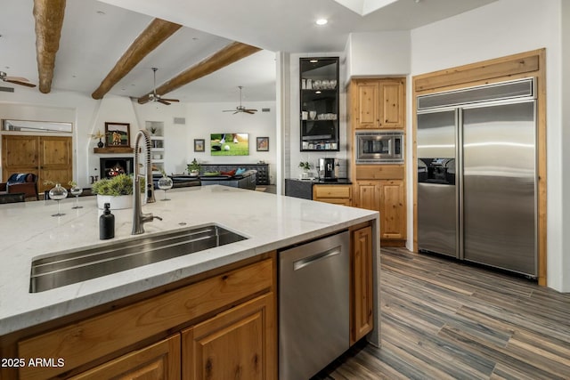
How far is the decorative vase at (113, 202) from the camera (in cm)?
199.0
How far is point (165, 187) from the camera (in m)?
2.338
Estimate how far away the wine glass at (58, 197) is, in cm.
185.1
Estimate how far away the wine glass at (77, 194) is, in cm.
207.2
